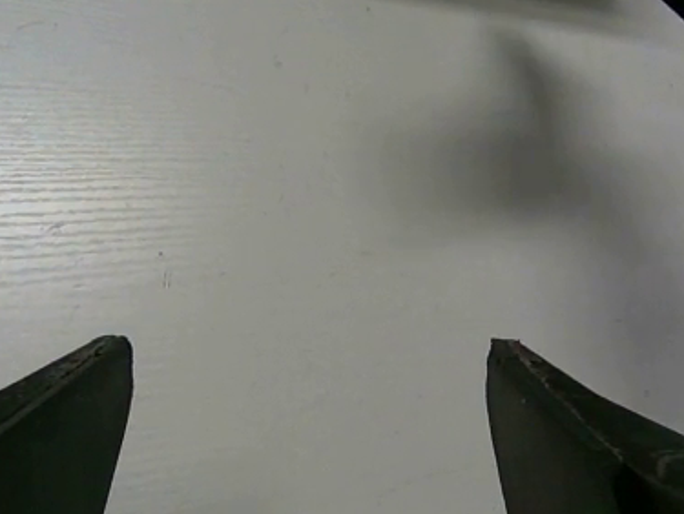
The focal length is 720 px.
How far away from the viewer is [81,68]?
29.7 cm

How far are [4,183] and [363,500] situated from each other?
0.212m

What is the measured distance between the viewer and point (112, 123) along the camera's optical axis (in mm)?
301

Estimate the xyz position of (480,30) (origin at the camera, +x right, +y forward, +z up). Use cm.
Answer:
(8.3, 43.5, 13.7)

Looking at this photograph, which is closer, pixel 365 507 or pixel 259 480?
pixel 259 480

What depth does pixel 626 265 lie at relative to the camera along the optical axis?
0.477 m

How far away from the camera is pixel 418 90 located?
399 millimetres

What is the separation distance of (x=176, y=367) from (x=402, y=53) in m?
0.213

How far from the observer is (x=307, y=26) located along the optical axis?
364mm

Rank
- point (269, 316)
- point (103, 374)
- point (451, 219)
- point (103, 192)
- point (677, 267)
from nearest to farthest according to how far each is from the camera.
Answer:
point (103, 374) → point (103, 192) → point (269, 316) → point (451, 219) → point (677, 267)

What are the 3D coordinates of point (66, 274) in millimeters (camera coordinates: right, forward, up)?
(-109, 281, -7)

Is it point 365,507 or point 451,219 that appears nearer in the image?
point 365,507

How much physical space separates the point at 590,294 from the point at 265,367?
0.233 m

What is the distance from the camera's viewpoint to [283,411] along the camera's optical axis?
324 mm

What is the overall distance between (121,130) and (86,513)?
21.0 cm

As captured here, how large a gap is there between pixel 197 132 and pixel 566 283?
9.71 inches

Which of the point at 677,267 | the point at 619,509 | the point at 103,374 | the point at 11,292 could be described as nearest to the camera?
the point at 619,509

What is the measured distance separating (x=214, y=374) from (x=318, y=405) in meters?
0.055

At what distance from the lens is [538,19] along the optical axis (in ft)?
1.532

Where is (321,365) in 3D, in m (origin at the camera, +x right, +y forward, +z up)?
(-0.010, 0.338, -0.051)

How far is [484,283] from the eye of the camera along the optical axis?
1.324ft

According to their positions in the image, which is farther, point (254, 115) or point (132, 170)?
point (254, 115)

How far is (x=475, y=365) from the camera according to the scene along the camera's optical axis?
1.281 feet
